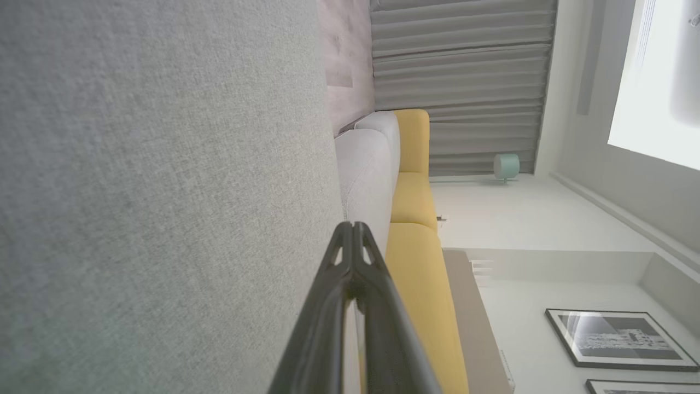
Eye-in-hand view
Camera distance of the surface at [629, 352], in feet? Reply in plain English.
Relative to the camera, the surface at [629, 352] sits at a depth of 4.5 feet.

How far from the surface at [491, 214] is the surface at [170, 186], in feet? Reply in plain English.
The distance from the surface at [170, 186] to the surface at [491, 214] is 9.0 feet.

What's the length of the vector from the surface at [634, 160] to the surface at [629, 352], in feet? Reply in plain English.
The actual distance between the surface at [634, 160] and the surface at [629, 352] is close to 5.8 feet.

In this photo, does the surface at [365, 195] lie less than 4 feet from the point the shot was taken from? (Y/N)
Y

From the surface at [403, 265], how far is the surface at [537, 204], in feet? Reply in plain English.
The surface at [403, 265] and the surface at [537, 204] sit about 6.8 feet from each other.

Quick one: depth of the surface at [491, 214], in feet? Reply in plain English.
The range from the camera to the surface at [491, 214] is 8.1 feet.

